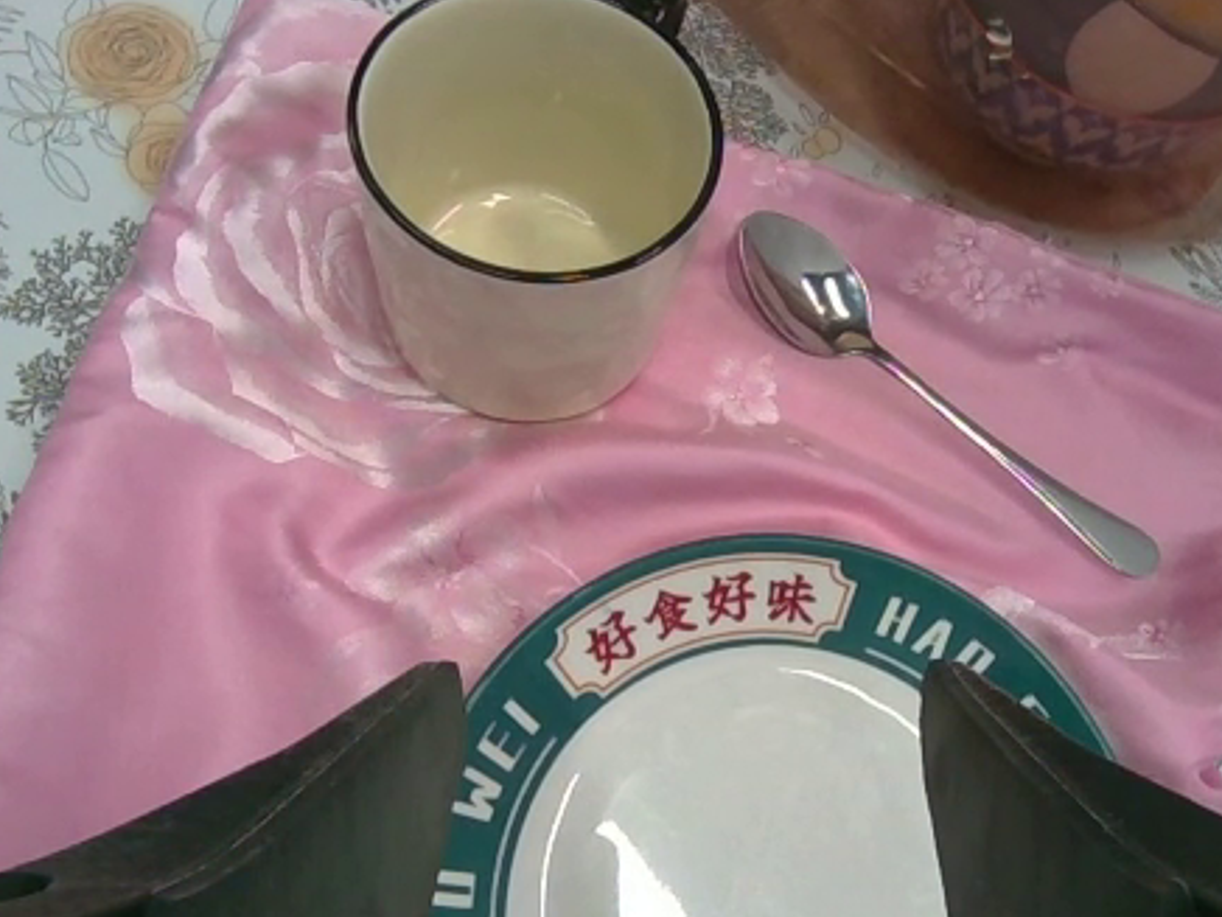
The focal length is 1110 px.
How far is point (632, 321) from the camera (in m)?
0.284
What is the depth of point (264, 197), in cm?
31.7
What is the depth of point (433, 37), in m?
0.270
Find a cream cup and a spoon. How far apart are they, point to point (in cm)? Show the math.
Cream cup: pixel (533, 116), depth ≈ 30.9 cm
Spoon: pixel (805, 290), depth ≈ 34.3 cm
Difference in the image plane ≈ 9.0 cm
Depth difference = 34.3 - 30.9 = 3.4 cm
Distance = √(difference in the image plane² + depth difference²) = √(9.0² + 3.4²) = 9.6 cm
